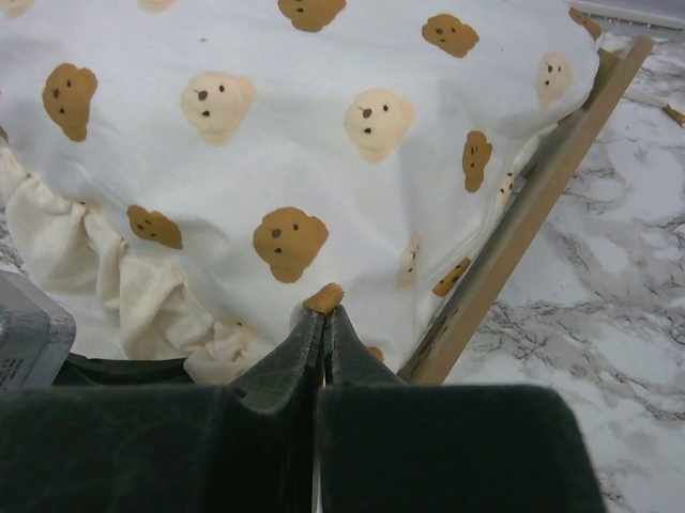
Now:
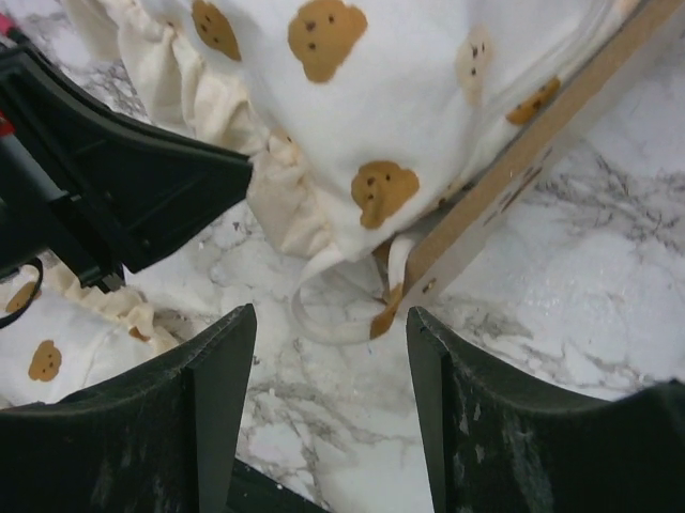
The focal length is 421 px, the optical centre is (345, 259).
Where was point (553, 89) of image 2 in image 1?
[466, 266]
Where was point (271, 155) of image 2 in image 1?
[216, 341]
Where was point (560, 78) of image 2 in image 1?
[470, 258]
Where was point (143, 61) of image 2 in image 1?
[41, 234]
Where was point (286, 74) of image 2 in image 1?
[249, 276]
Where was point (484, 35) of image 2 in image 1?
[417, 239]
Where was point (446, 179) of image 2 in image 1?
[401, 357]
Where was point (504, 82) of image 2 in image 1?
[431, 264]
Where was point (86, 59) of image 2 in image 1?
out of view
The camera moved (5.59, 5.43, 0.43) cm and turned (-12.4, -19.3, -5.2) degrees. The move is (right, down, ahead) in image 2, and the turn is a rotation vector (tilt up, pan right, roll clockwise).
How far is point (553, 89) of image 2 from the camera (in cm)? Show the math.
Match in image 1: (466, 266)
Lens distortion: small
Without the rotation = (466, 266) rotated by (12.4, 19.3, 5.2) degrees = (651, 187)
Shift in x = 651 - 553 = 98 px
Pixels from centre = 651 - 345 = 306 px
Depth = (focal length * move right - pixels from centre * move ahead) / shift = (421 * 5.59 - 306 * 0.43) / 98 = (2353.39 - 131.58) / 98 = 2221.81 / 98 = 22.7 cm
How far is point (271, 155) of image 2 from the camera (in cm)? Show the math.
Match in image 1: (216, 341)
Lens distortion: small
Without the rotation = (216, 341) rotated by (12.4, 19.3, 5.2) degrees = (360, 242)
Shift in x = 360 - 271 = 89 px
Pixels from centre = 360 - 345 = 15 px
Depth = (focal length * move right - pixels from centre * move ahead) / shift = (421 * 5.59 - 15 * 0.43) / 89 = (2353.39 - 6.45) / 89 = 2346.94 / 89 = 26.4 cm
